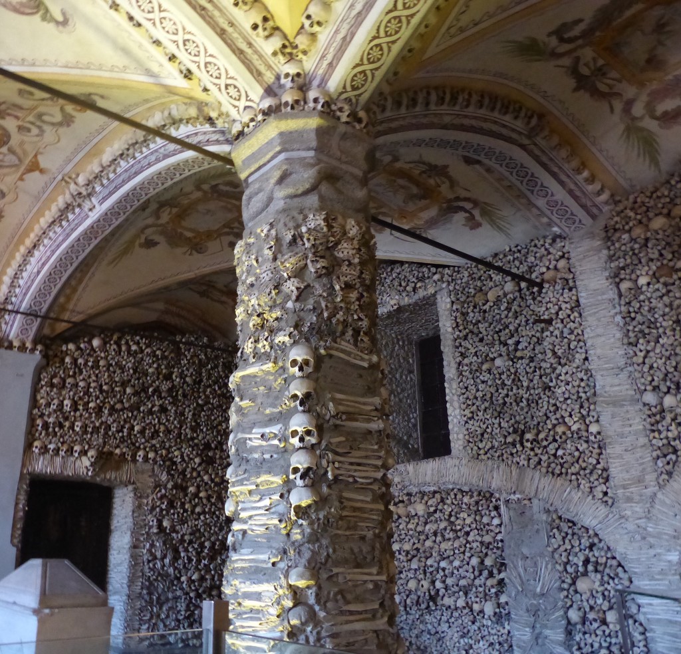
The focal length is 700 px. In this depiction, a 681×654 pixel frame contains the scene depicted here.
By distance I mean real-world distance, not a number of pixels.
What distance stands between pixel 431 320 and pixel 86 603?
4176 mm

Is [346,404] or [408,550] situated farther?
[408,550]

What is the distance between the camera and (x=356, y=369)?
284 centimetres

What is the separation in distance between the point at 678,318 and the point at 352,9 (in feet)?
9.24

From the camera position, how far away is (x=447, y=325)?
19.1 ft

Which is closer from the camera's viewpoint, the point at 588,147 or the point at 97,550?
the point at 588,147

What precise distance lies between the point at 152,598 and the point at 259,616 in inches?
160

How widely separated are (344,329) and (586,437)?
257cm

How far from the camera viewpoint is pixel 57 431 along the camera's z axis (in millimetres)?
5926

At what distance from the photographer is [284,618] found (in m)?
2.46

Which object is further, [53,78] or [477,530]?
[477,530]

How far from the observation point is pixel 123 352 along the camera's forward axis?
6582 mm

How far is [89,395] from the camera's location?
20.5ft

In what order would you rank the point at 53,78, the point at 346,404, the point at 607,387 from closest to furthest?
the point at 346,404 → the point at 53,78 → the point at 607,387

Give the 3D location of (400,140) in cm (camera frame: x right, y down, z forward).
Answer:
(35, -111, 414)

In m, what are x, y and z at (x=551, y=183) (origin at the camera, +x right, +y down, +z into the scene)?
(1.46, -0.99, 4.84)

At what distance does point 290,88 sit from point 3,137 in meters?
2.66

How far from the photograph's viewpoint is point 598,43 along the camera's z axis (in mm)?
4137

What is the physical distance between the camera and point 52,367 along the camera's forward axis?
6.08 meters

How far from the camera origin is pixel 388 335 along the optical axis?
661 cm

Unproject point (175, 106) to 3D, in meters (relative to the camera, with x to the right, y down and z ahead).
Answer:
(-0.93, -1.24, 3.93)

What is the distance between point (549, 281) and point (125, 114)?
315 centimetres

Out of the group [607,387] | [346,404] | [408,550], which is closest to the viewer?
[346,404]
